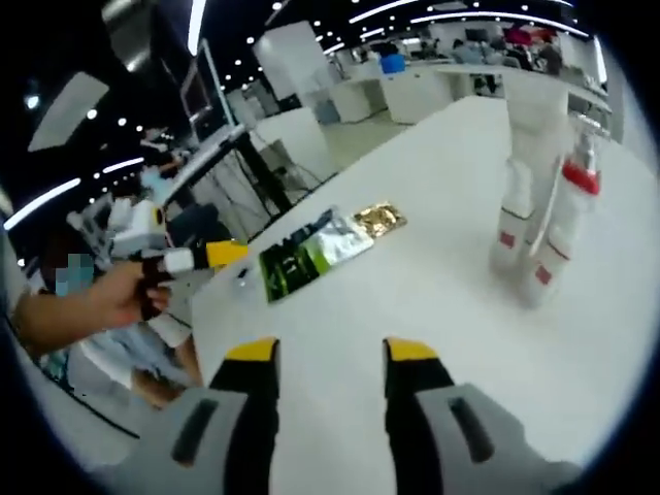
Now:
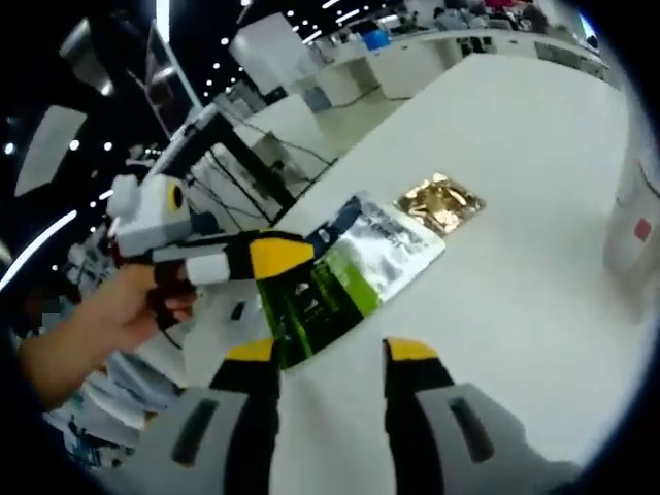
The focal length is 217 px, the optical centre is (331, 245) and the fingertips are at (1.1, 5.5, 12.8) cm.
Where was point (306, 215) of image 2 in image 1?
[294, 219]
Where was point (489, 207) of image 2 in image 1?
[409, 224]
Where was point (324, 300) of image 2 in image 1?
[299, 266]
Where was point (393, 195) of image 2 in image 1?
[353, 211]
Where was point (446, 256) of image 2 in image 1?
[372, 249]
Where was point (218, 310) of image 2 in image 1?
[224, 275]
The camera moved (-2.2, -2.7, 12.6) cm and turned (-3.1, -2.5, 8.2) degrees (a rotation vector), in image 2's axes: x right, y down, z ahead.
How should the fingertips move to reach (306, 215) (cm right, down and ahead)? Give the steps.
Same point in image 1: (294, 219)
Lens distortion: small
With the camera's turn undone = (294, 219) rotated by (3.1, 2.5, -8.2) degrees = (299, 212)
Parallax in x = 299 - 306 = -7 px, too small to triangulate
Estimated depth ≈ 26.2 cm
Right of the camera = (x - centre x) * depth / focal length = (306 - 331) * 26.2 / 217 = -3.0 cm
Down from the camera = (y - centre y) * depth / focal length = (215 - 245) * 26.2 / 217 = -3.6 cm
Offset = (right, down, depth) - fingertips = (-3.0, -3.6, 26.2) - (1.1, 5.5, 12.8) = (-4.1, -9.1, 13.4) cm
Is that point where the fingertips would close? no
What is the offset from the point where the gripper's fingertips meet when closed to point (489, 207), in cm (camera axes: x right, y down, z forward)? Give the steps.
Same point in image 1: (409, 224)
Lens distortion: too large to triangulate
Estimated depth ≈ 14.2 cm
Right of the camera ≈ 13.1 cm
Down from the camera ≈ -3.1 cm
Offset = (right, down, depth) - fingertips = (13.1, -3.1, 14.2) - (1.1, 5.5, 12.8) = (12.0, -8.6, 1.4) cm
Is that point where the fingertips would close? no
